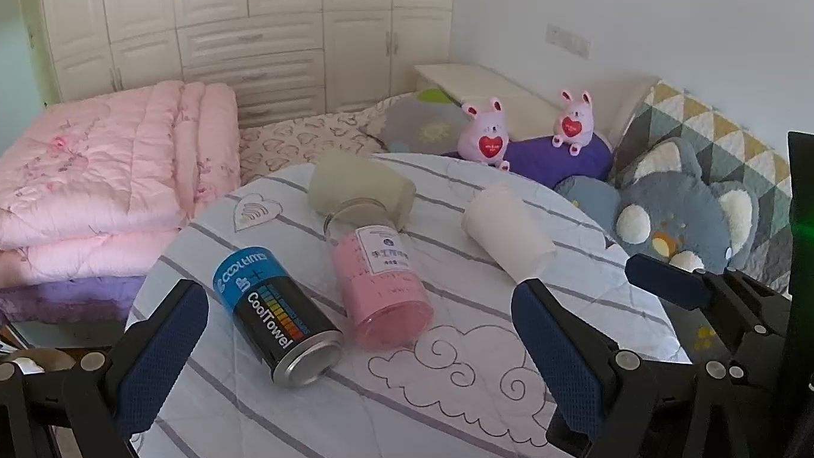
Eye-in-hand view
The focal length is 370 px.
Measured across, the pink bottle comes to 59 millimeters.
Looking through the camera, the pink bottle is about 259 millimeters away.
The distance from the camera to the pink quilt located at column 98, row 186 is 737 millimeters.
